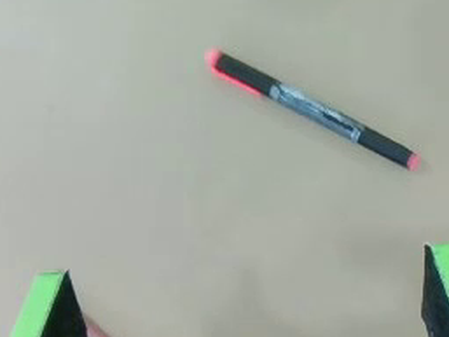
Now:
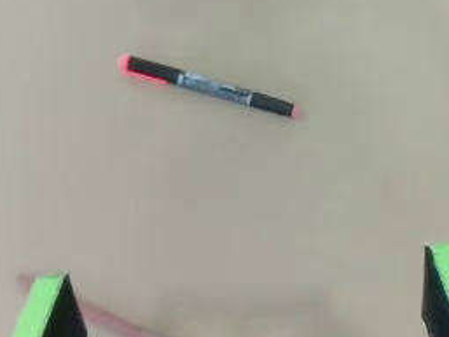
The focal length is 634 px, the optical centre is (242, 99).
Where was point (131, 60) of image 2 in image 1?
[221, 57]
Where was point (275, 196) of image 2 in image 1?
[364, 269]
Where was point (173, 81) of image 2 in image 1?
[267, 93]
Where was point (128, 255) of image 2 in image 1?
[173, 300]
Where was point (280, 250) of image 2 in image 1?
out of view
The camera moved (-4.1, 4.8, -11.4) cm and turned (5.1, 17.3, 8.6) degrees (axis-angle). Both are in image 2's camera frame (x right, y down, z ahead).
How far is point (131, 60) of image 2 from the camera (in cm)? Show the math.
In image 1: (221, 57)
Lens distortion: small
Corrected for the turn = (221, 57) rotated by (-5.1, -17.3, -8.6) degrees = (20, 132)
Disparity in x = 20 - 131 = -111 px
Pixels from centre = 20 - 242 = -222 px
Depth = (focal length * move right - pixels from centre * move ahead) / disparity = (634 * (-4.1) - (-222) * (-11.4)) / (-111) = (-2599.4 - 2530.8) / (-111) = -5130.2 / (-111) = 46.2 cm
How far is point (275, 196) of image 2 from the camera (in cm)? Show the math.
In image 1: (364, 269)
Lens distortion: too large to triangulate
Estimated depth ≈ 43.7 cm
